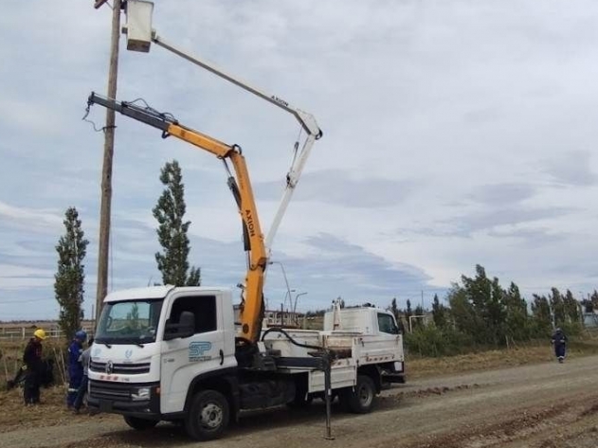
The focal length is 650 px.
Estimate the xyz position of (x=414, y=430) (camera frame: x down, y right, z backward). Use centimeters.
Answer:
(358, 200, -1143)

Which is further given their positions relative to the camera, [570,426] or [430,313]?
[430,313]

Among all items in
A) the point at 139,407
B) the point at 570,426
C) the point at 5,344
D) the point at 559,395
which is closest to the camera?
the point at 139,407

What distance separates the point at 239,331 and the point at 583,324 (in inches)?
1849

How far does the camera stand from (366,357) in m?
14.1

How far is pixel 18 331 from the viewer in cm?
4390

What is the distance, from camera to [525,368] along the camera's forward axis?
2540cm

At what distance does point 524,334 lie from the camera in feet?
124

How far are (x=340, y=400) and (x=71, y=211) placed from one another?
11.7m

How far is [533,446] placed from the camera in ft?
32.5

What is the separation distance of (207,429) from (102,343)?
2.23 m

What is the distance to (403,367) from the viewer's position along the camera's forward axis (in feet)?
50.7

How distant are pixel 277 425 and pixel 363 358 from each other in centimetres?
264

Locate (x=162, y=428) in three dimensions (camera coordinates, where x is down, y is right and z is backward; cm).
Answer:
(377, -251, -1187)

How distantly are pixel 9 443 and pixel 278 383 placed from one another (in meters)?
4.79

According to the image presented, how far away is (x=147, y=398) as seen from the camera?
9887mm

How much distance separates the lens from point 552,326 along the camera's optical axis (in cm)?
4179

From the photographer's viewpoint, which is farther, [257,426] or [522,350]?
[522,350]

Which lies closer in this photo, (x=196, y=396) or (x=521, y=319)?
(x=196, y=396)

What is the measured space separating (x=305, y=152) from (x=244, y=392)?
577 centimetres

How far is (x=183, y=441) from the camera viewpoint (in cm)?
1063

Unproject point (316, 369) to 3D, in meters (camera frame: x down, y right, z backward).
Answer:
(2.79, 0.32, -12.49)

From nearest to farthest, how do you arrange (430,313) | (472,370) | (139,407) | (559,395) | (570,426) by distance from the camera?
(139,407) → (570,426) → (559,395) → (472,370) → (430,313)
